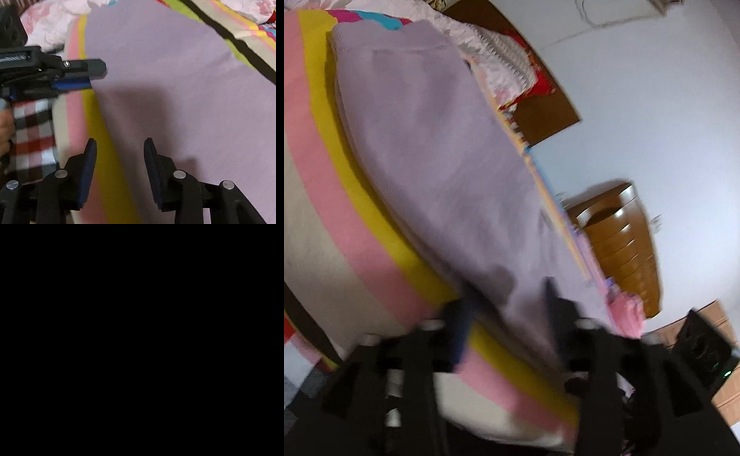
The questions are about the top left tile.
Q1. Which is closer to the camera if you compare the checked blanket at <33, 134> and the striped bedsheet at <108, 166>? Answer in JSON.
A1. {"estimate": "striped bedsheet"}

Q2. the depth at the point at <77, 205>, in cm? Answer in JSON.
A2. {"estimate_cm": 6.4}

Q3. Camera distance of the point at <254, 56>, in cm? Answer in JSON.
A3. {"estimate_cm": 22.8}

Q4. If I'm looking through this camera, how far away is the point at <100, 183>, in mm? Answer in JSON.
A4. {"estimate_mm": 132}

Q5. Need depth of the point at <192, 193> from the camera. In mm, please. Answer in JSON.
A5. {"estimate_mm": 67}

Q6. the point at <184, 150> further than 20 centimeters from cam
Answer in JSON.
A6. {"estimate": false}

